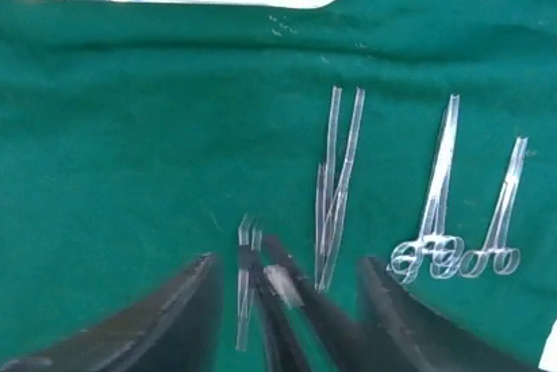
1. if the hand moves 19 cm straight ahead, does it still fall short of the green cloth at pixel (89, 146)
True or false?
false
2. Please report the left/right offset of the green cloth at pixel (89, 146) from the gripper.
13.0 cm left
